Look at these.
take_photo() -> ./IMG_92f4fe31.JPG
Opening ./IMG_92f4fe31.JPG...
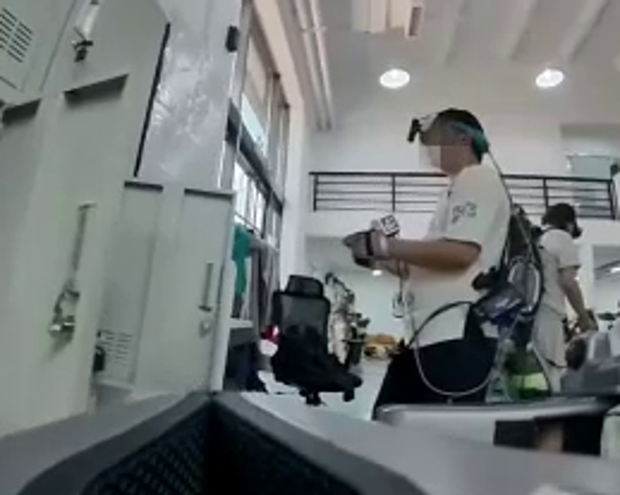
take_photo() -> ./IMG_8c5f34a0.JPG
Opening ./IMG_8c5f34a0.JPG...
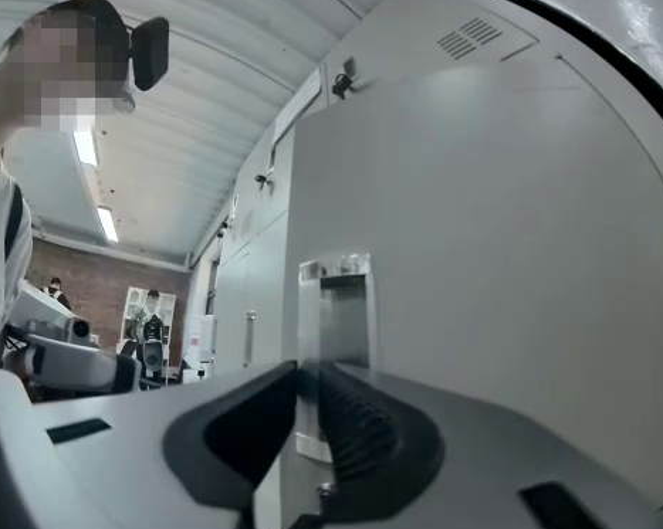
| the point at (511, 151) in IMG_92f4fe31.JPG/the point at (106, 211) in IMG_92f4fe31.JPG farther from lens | point at (511, 151) in IMG_92f4fe31.JPG |
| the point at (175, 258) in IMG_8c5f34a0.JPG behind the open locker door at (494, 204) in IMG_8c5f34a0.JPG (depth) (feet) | 12 |
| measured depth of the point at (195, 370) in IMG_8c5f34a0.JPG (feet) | 5 |
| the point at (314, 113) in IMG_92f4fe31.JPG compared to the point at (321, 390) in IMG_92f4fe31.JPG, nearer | point at (321, 390) in IMG_92f4fe31.JPG |
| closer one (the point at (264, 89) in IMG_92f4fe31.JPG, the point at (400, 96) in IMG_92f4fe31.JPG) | point at (264, 89) in IMG_92f4fe31.JPG |
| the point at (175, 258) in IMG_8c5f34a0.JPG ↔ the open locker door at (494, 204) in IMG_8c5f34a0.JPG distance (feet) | 16 |
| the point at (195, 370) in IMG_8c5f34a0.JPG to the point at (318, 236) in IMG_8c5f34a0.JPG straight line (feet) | 6 |
